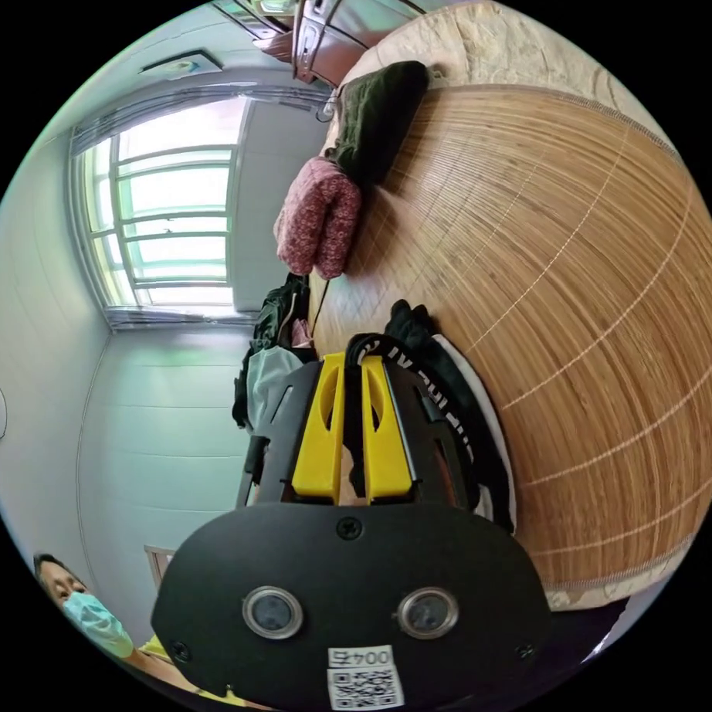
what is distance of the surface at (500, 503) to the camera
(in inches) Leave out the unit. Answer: 5.5
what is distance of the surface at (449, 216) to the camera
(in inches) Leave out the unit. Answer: 8.9
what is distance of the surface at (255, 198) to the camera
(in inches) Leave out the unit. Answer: 60.0
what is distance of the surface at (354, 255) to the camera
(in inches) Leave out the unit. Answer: 19.9
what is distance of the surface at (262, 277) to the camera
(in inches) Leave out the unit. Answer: 89.5
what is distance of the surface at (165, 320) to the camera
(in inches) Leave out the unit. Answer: 85.0
